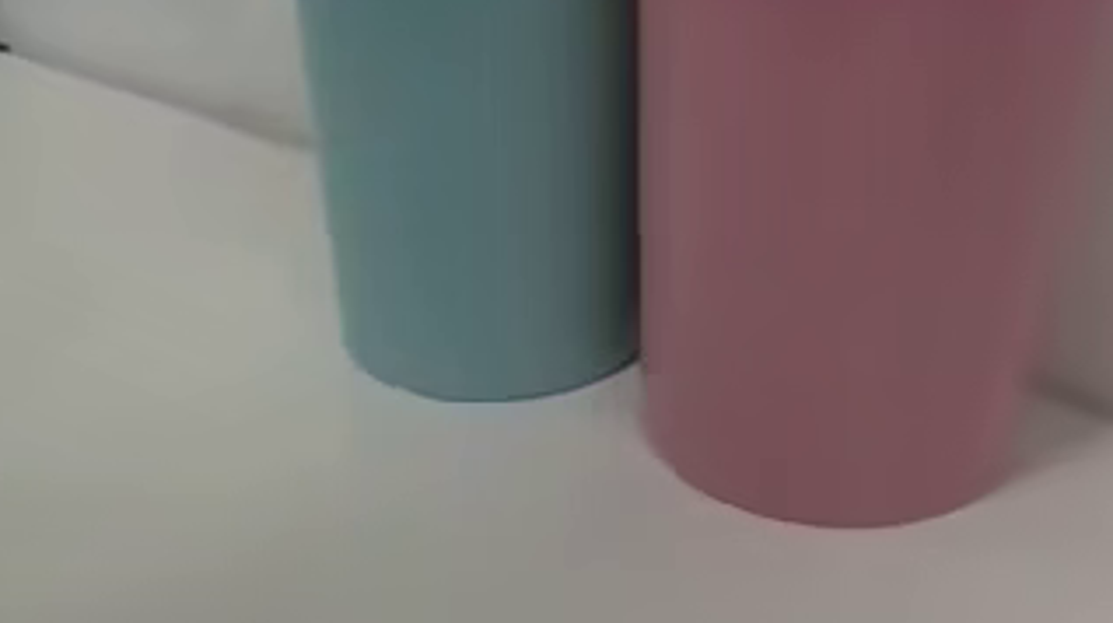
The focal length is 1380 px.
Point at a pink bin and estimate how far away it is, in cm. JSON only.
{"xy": [852, 190], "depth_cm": 43.6}
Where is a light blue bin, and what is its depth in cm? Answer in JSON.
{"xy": [467, 19], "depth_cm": 50.3}
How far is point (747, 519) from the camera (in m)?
0.520
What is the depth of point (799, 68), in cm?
42.0
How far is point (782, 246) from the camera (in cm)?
45.7
